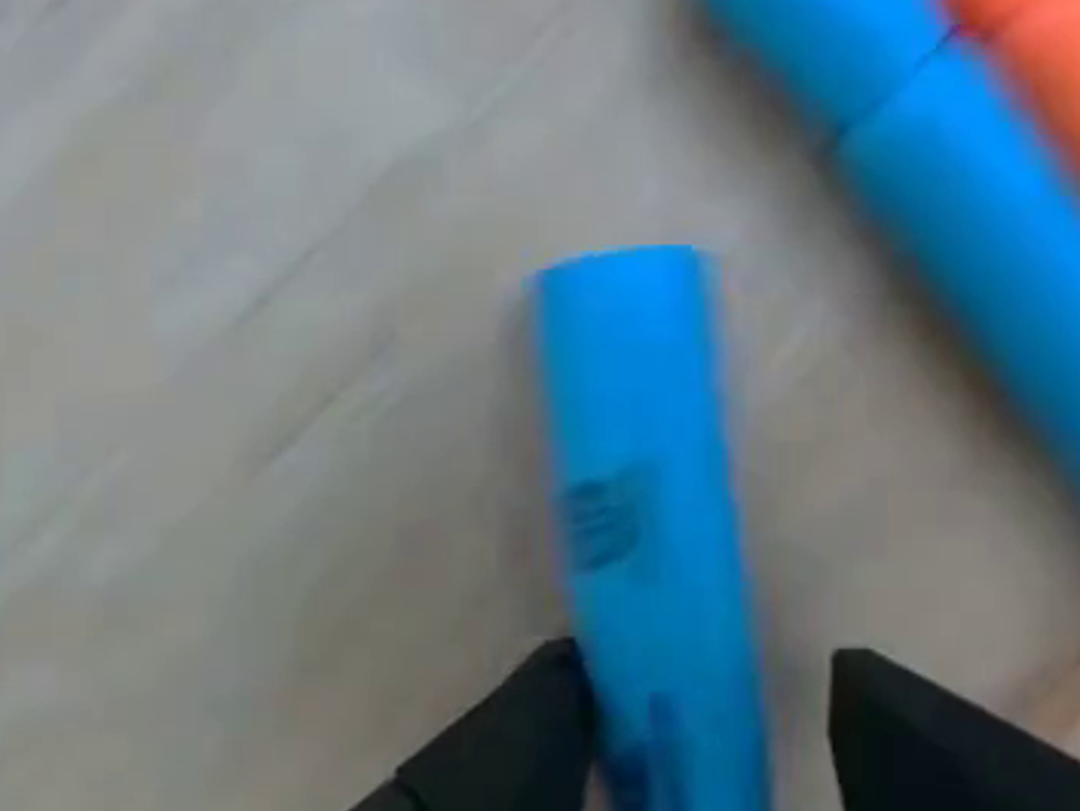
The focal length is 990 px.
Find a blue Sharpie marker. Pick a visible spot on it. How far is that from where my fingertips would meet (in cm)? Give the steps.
Where the fingertips would meet: at (693, 685), depth: about 11.0 cm
Blue Sharpie marker: at (625, 301), depth: about 8.3 cm
Ahead = object depth - fingertip depth = 8.3 - 11.0 = -2.7 cm
Right of the fingertips: about -0.8 cm
Down from the fingertips: about -3.7 cm
Distance = sqrt(ahead^2 + right^2 + down^2) = sqrt((-2.7)^2 + (-0.8)^2 + (-3.7)^2) = 4.6 cm
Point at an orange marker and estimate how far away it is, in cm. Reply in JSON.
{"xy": [1053, 7], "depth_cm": 8.6}
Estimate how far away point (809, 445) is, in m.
0.09
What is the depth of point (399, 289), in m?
0.08
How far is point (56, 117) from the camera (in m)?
0.08
